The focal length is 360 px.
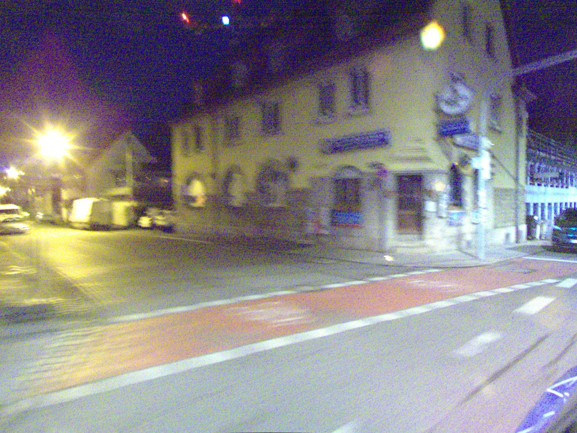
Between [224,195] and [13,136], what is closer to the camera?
[13,136]

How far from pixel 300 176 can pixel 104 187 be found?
37.4 meters

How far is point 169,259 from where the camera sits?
11.0 meters

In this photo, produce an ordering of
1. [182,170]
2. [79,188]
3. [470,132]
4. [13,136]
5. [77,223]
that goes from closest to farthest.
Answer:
[13,136], [470,132], [182,170], [77,223], [79,188]

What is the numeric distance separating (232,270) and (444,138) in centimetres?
863

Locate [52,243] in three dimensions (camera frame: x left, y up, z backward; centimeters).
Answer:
(1178, -131, -1735)

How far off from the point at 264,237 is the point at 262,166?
3.29 meters

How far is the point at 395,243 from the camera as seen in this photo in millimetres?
12464

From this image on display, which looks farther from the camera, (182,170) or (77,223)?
(77,223)

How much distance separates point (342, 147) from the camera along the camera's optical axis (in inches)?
534

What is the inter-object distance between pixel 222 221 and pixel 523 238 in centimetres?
1602

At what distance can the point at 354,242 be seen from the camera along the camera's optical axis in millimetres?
13415

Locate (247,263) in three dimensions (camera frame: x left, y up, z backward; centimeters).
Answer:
(121, -131, -1039)

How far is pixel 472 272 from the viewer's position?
922cm

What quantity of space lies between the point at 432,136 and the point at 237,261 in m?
7.51

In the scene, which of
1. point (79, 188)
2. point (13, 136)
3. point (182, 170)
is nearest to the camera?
point (13, 136)

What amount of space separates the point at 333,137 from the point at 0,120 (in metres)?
10.2

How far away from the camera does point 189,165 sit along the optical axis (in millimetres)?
22732

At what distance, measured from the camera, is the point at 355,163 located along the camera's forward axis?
13.3 m

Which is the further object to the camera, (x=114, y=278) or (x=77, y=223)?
(x=77, y=223)

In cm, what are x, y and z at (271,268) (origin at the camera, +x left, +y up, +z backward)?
(47, -132, -953)

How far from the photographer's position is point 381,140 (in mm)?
12345

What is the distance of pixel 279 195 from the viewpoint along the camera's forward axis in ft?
55.9
